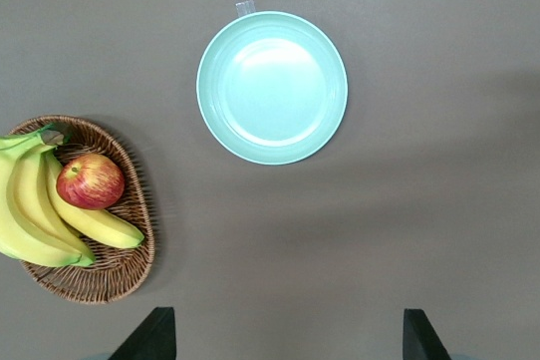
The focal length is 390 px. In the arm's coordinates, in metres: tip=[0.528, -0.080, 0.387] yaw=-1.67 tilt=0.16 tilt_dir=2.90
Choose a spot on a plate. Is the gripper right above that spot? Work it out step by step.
Plate: pixel (270, 74)
Spot straight below the gripper: (313, 149)
Offset right in the picture ~ -0.056 m
Offset up in the picture ~ 0.100 m
Picture right, in the arm's axes = (cos(yaw), sin(yaw)) = (cos(-1.67), sin(-1.67)) = (-0.099, -0.995)
Picture up, in the arm's axes = (-sin(yaw), cos(yaw)) = (0.995, -0.099)
Move = offset right * picture right + offset up * picture up = -0.056 * (-0.099, -0.995) + 0.100 * (0.995, -0.099) = (0.105, 0.046) m
Target = tip + move = (0.528, -0.080) + (0.105, 0.046) = (0.633, -0.034) m
Length of the move = sqrt(0.105**2 + 0.046**2) = 0.115 m
Lined up (within 0.02 m)? 0.115 >= 0.02, so no
